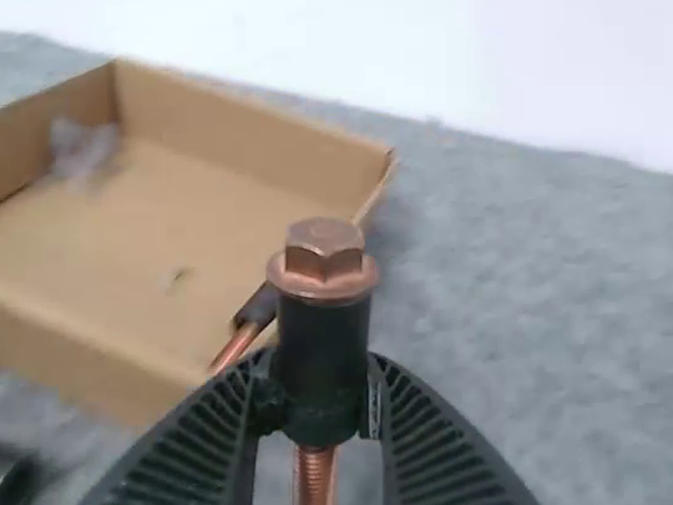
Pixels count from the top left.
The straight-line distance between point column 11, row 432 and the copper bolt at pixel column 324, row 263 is 139 millimeters.
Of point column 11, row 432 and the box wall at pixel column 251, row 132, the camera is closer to point column 11, row 432.
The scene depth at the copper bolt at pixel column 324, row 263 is 98 millimeters.
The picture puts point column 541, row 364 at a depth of 222 millimeters.
